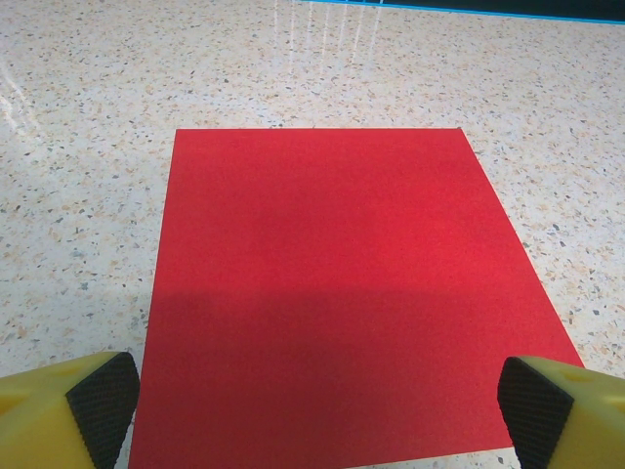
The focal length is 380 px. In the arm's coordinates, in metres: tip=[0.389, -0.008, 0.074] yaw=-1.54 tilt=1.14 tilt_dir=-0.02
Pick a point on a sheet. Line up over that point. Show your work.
Sheet: pixel (341, 294)
Spot straight below the gripper: (300, 428)
Offset right in the picture ≈ 0.017 m
Offset up in the picture ≈ 0.058 m
Picture right, in the arm's axes = (cos(yaw), sin(yaw)) = (cos(-1.54), sin(-1.54)) = (0.031, -1.000)
Picture up, in the arm's axes = (-sin(yaw), cos(yaw)) = (1.000, 0.031)
Move = offset right × picture right + offset up × picture up = 0.017 × (0.031, -1.000) + 0.058 × (1.000, 0.031) = (0.059, -0.015) m
New position = tip + move = (0.389, -0.008) + (0.059, -0.015) = (0.448, -0.023) m
Distance to move = √(0.059² + (-0.015)²) = 0.061 m
Lined up before the move (within 0.02 m)? 0.061 ≥ 0.02, so no
